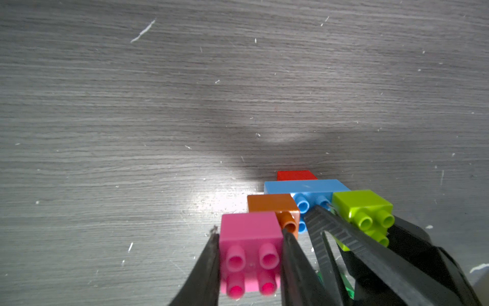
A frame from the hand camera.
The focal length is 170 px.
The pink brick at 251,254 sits 19 mm from the gripper's fingertips.
